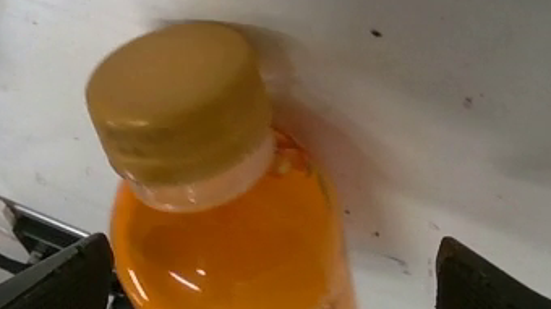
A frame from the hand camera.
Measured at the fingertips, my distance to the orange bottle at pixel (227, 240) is 1.1 cm.
